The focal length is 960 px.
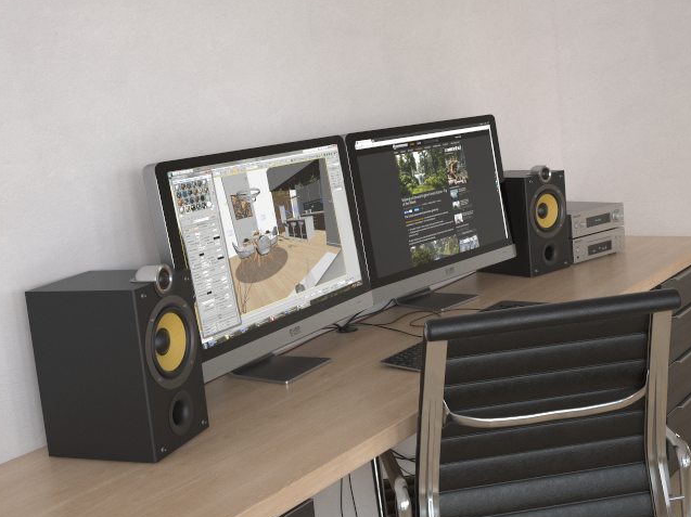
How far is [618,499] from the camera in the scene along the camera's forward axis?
6.12 ft

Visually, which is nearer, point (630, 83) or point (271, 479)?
point (271, 479)

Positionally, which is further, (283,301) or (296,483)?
(283,301)

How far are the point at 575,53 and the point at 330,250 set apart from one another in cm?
177

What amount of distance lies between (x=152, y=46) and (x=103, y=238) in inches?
17.6

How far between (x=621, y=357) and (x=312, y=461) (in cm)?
59

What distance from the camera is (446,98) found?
311cm

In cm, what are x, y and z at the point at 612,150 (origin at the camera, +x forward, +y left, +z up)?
(369, -103, 42)

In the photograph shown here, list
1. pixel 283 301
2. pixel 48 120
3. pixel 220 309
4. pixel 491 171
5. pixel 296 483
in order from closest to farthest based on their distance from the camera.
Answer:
pixel 296 483 < pixel 48 120 < pixel 220 309 < pixel 283 301 < pixel 491 171

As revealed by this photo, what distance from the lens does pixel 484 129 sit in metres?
3.00

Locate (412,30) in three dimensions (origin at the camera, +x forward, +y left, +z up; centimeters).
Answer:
(294, -21, 70)

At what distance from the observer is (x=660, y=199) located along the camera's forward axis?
362 cm

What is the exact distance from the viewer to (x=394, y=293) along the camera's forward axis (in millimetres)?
2636

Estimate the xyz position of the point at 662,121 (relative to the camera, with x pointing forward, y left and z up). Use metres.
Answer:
(3.56, -1.18, 0.51)

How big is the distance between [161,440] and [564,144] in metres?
2.49

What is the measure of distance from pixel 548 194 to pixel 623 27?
885 millimetres

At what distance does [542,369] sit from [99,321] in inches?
31.9

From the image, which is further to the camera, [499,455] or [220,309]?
[220,309]

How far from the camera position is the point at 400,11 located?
114 inches

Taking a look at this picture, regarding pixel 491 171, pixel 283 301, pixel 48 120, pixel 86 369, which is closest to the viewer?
pixel 86 369

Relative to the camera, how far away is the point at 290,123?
8.19ft

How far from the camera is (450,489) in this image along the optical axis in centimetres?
182

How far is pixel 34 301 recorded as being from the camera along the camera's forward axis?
1800 mm
